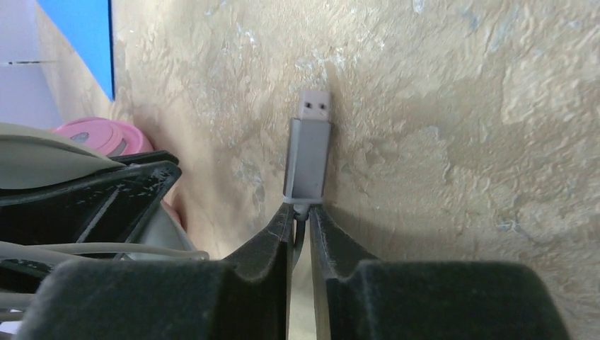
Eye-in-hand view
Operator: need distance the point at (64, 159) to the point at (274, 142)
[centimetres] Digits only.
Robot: 11.2
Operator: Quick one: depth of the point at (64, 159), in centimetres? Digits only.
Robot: 16.1
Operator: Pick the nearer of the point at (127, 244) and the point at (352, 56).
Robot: point at (352, 56)
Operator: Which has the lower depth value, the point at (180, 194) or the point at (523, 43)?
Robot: point at (523, 43)
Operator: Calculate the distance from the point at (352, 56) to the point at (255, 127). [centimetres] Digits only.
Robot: 7.5
